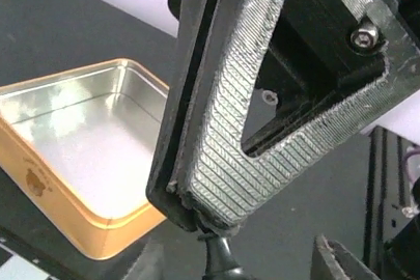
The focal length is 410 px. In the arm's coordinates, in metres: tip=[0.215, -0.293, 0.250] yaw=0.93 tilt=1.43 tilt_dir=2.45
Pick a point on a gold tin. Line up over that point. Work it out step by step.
Gold tin: at (74, 151)
Spot straight below the gripper: (238, 262)
Error right in the picture: about -0.103 m
Error up in the picture: about 0.274 m
Picture right, in the arm's axes = (cos(yaw), sin(yaw)) = (cos(0.93), sin(0.93)) = (0.598, 0.802)
Picture up, in the arm's axes = (-sin(yaw), cos(yaw)) = (-0.802, 0.598)
Move = error right * picture right + error up * picture up = -0.103 * (0.598, 0.802) + 0.274 * (-0.802, 0.598) = (-0.281, 0.081) m
Goal = tip + move = (0.215, -0.293) + (-0.281, 0.081) = (-0.066, -0.212) m
Distance to move = sqrt((-0.281)^2 + 0.081^2) = 0.292 m
Lined up to begin with (within 0.02 m)? 0.292 >= 0.02, so no
